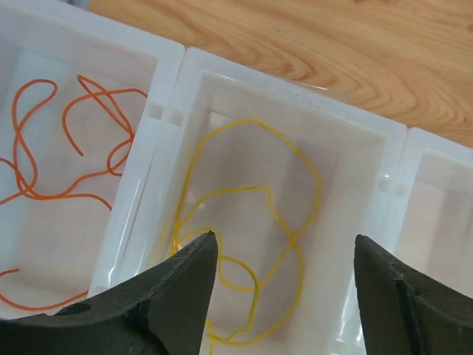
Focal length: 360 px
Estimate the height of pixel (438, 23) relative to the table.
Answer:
0.00 m.
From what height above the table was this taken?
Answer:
0.26 m.
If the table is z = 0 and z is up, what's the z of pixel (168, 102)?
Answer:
0.08 m.
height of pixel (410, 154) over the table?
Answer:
0.08 m.
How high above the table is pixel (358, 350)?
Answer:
0.08 m.
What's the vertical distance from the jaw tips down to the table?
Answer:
0.11 m.
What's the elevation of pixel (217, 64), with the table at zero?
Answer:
0.08 m.
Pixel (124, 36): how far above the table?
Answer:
0.08 m.
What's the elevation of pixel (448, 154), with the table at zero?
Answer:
0.08 m.
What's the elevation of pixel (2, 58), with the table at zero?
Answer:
0.02 m.
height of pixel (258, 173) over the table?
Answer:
0.00 m.
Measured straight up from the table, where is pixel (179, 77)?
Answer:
0.08 m.
